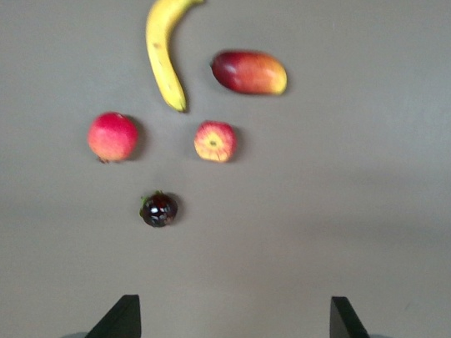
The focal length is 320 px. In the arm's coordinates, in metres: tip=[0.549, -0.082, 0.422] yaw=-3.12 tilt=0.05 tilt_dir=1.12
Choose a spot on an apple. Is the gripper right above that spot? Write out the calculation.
Apple: pixel (214, 141)
Spot straight below the gripper: (255, 193)
Error right in the picture ≈ -0.060 m
Error up in the picture ≈ 0.093 m
Picture right, in the arm's axes = (cos(yaw), sin(yaw)) = (cos(-3.12), sin(-3.12)) = (-1.000, -0.022)
Picture up, in the arm's axes = (-sin(yaw), cos(yaw)) = (0.022, -1.000)
Move = error right * picture right + error up * picture up = -0.060 * (-1.000, -0.022) + 0.093 * (0.022, -1.000) = (0.062, -0.092) m
Target = tip + move = (0.549, -0.082) + (0.062, -0.092) = (0.611, -0.174) m
Length of the move = sqrt(0.062^2 + (-0.092)^2) = 0.111 m
Lined up (within 0.02 m)? 0.111 >= 0.02, so no
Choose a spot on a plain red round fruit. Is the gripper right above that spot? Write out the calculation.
Plain red round fruit: pixel (112, 133)
Spot straight below the gripper: (255, 193)
Error right in the picture ≈ -0.222 m
Error up in the picture ≈ 0.111 m
Picture right, in the arm's axes = (cos(yaw), sin(yaw)) = (cos(-3.12), sin(-3.12)) = (-1.000, -0.022)
Picture up, in the arm's axes = (-sin(yaw), cos(yaw)) = (0.022, -1.000)
Move = error right * picture right + error up * picture up = -0.222 * (-1.000, -0.022) + 0.111 * (0.022, -1.000) = (0.224, -0.106) m
Target = tip + move = (0.549, -0.082) + (0.224, -0.106) = (0.773, -0.188) m
Length of the move = sqrt(0.224^2 + (-0.106)^2) = 0.248 m
Lined up (within 0.02 m)? 0.248 >= 0.02, so no
